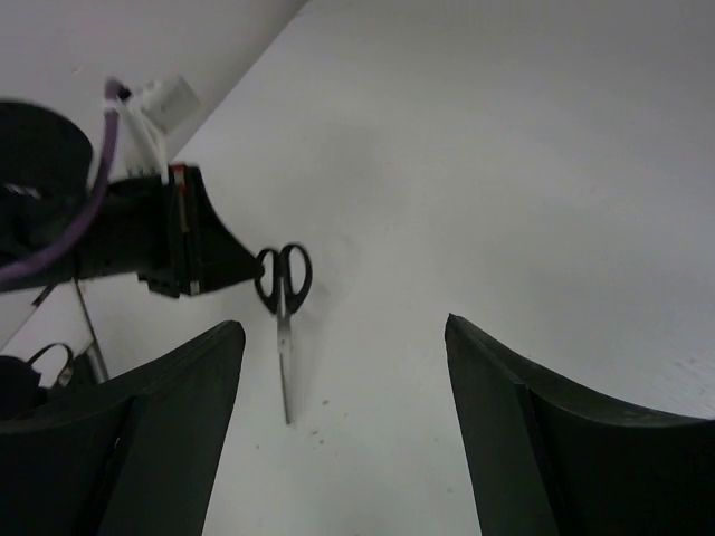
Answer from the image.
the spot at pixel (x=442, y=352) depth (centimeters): 36
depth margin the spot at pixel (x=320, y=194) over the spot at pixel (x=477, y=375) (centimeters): 40
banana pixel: Banana not found
